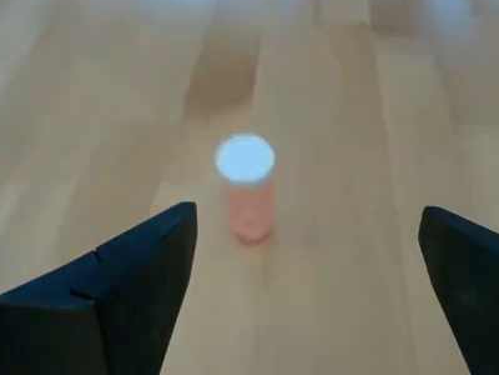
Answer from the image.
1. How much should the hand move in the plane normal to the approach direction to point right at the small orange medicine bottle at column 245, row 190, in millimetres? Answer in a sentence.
It's 23 mm to the left and 21 mm down.
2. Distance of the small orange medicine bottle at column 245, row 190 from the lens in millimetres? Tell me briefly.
Close to 178 mm.
